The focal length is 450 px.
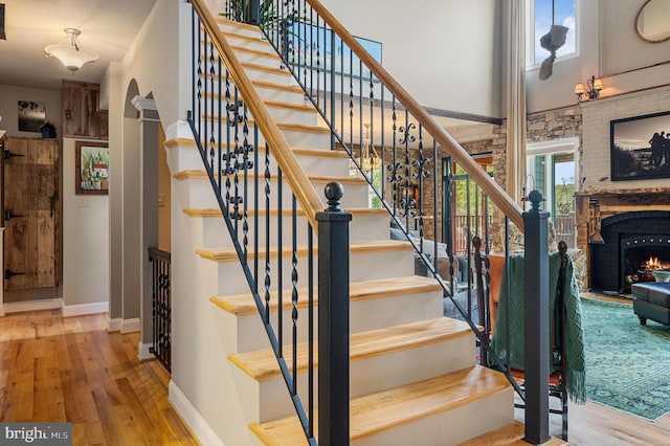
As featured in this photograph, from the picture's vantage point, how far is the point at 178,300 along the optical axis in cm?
280

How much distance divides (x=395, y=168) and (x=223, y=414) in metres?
1.69

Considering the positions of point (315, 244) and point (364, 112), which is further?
point (364, 112)

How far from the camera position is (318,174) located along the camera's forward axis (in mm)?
3115

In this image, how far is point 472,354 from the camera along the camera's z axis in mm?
2395

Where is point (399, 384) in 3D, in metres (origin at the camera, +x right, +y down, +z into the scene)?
(0.30, 0.77, 2.13)

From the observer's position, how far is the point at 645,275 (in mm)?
6484

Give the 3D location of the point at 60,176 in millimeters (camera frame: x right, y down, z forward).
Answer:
(-3576, -606, 5844)

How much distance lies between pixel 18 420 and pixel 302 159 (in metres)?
2.32

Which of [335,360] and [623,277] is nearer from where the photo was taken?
[335,360]

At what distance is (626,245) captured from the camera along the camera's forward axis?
6578 mm

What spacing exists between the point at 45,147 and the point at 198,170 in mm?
4160

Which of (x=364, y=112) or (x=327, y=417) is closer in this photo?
(x=327, y=417)

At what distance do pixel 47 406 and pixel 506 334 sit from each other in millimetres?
2845

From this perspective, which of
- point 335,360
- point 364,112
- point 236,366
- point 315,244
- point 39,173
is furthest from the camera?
point 364,112

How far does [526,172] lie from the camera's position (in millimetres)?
8000

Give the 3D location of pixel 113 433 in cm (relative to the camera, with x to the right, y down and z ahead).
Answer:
(-125, 119, 253)

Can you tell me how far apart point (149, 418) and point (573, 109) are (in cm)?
749

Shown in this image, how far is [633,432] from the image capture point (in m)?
2.47

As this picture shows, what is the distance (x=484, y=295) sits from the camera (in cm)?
260

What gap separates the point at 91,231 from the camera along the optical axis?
18.7 ft

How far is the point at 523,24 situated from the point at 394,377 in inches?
306

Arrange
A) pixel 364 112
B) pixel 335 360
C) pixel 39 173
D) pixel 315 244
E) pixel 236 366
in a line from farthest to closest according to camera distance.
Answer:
pixel 364 112 > pixel 39 173 > pixel 315 244 > pixel 236 366 > pixel 335 360
